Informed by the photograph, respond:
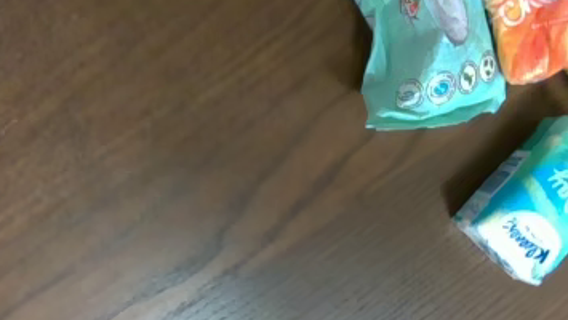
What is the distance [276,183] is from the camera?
25.9cm

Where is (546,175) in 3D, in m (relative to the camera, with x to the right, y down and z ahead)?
(0.127, 0.008, 0.251)

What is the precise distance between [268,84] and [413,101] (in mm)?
70

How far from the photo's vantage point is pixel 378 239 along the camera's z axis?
27.2cm

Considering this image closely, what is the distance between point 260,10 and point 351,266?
0.446ft

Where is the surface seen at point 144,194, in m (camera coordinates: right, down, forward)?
(-0.067, 0.017, 0.250)

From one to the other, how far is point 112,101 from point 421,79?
140 mm

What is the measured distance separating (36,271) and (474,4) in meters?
0.236

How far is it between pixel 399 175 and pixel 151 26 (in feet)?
0.464

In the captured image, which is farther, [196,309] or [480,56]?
[196,309]

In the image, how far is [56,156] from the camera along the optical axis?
0.792 ft

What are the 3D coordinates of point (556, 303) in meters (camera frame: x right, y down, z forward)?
(0.157, 0.083, 0.294)

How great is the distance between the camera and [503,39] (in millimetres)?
235

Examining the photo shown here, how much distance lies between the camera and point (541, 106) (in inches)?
10.98

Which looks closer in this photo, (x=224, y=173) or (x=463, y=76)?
(x=463, y=76)

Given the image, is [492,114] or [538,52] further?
[492,114]

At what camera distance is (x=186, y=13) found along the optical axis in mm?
245

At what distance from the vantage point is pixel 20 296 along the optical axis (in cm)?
24.4

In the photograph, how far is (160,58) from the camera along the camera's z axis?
0.245 m

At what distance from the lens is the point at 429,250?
0.277 m
